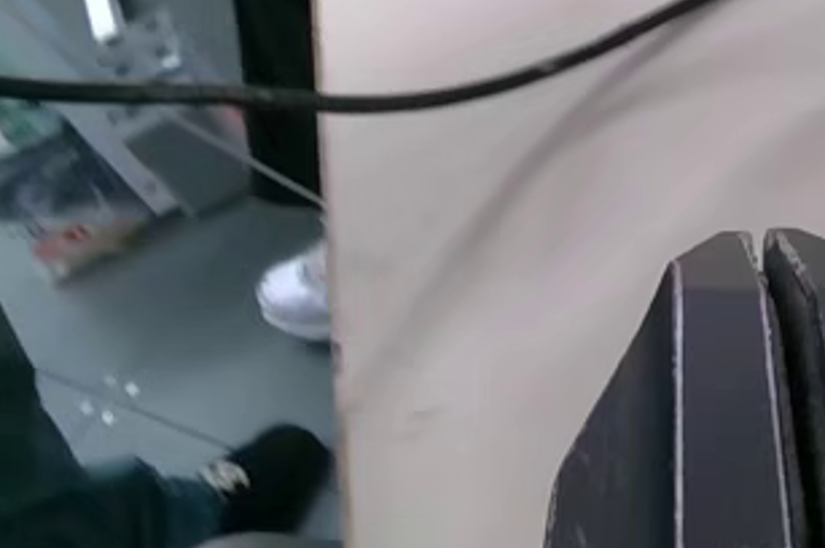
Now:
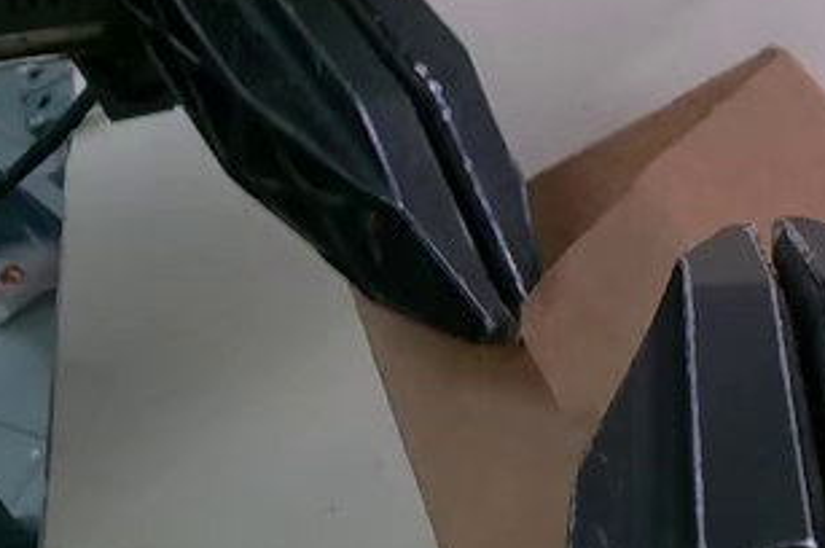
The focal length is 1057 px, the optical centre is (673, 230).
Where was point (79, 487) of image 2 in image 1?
[366, 357]
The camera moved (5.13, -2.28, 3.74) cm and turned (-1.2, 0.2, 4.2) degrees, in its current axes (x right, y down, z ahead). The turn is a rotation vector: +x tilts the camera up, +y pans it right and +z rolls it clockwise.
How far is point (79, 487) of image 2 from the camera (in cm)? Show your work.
In image 1: (366, 357)
Lens distortion: too large to triangulate
Estimated depth ≈ 21.7 cm
